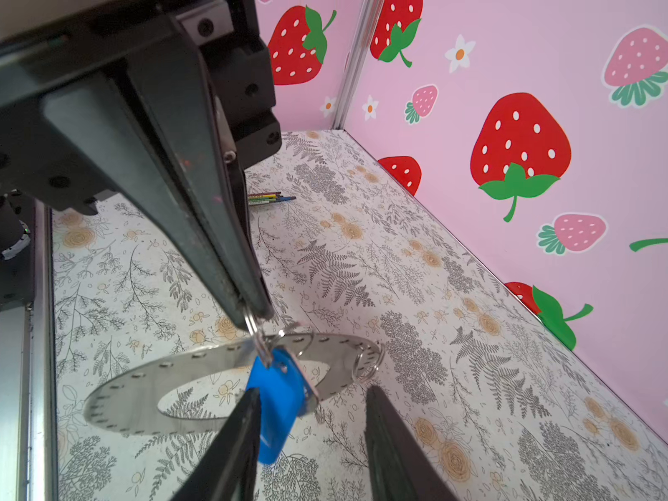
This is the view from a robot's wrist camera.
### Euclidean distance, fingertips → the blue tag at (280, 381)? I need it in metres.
0.012

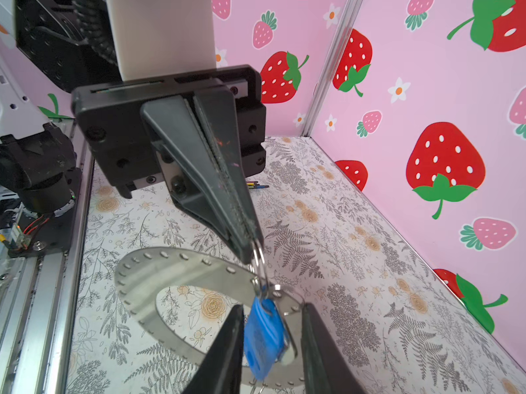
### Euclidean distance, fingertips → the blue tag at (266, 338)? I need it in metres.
0.007

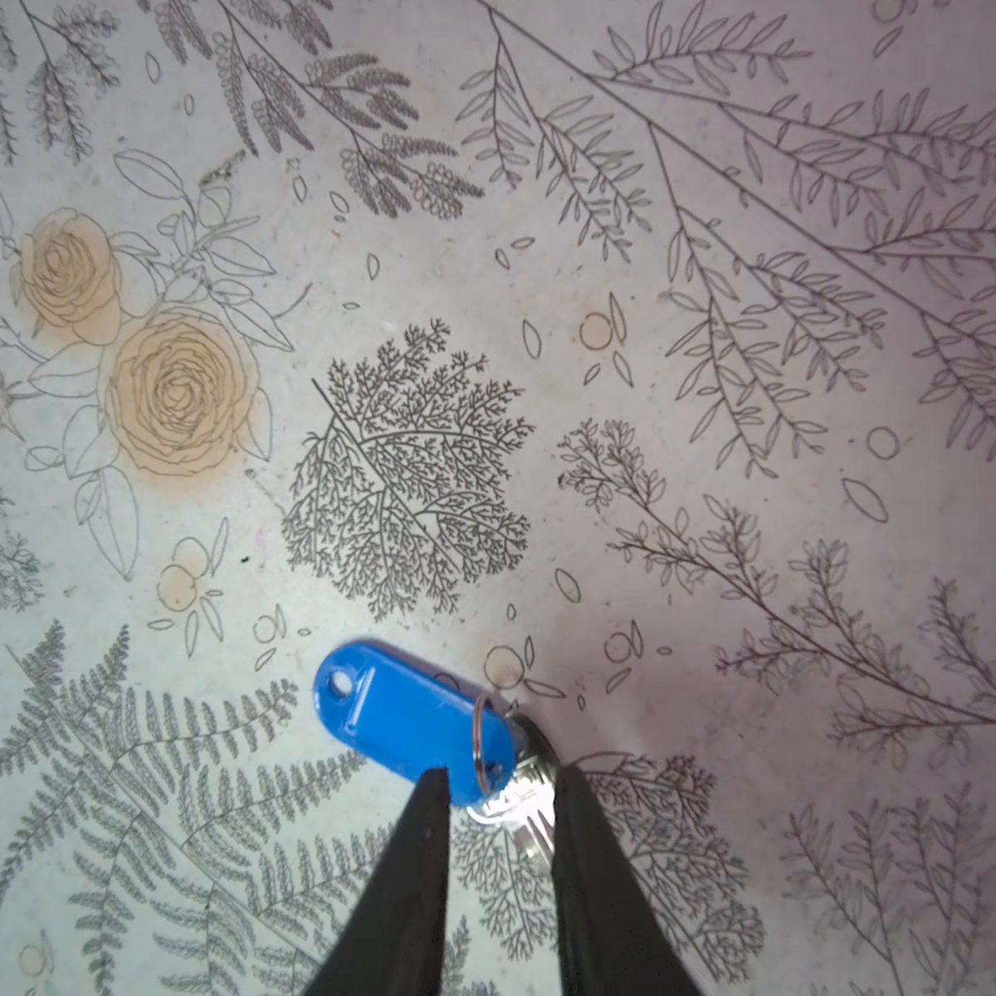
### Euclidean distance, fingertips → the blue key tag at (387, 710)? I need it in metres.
0.041

